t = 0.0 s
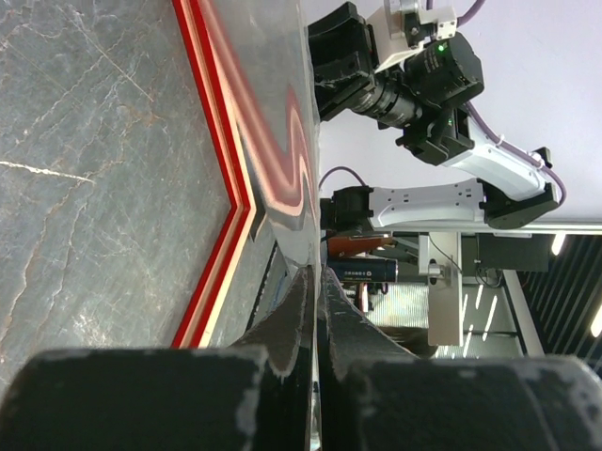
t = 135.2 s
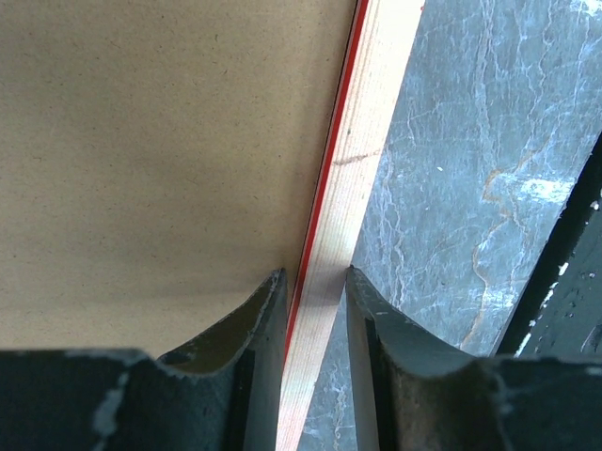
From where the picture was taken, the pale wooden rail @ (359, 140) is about 13.5 cm away.
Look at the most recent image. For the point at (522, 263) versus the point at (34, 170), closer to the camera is the point at (34, 170).
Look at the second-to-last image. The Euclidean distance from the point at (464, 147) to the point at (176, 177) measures 33.2 cm.
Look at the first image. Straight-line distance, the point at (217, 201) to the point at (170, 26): 16.5 cm.
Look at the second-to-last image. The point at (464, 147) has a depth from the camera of 47.7 cm.
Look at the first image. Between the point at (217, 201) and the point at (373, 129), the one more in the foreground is the point at (217, 201).
